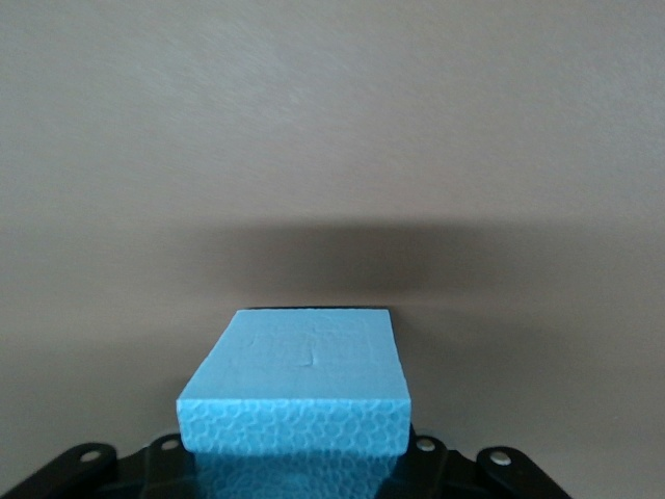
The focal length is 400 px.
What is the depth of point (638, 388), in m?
0.180
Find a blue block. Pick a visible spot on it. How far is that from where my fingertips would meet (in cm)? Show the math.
Where the fingertips would meet: at (310, 406), depth ≈ 16.4 cm
Blue block: at (294, 379), depth ≈ 11.0 cm
Ahead = object depth − fingertip depth = 11.0 − 16.4 = -5.4 cm
Right of the fingertips ≈ -0.1 cm
Down from the fingertips ≈ -2.8 cm
Straight-line distance = √(ahead² + right² + down²) = √((-5.4)² + (-0.1)² + (-2.8)²) = 6.1 cm
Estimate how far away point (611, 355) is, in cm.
17.5
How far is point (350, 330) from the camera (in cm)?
14.4
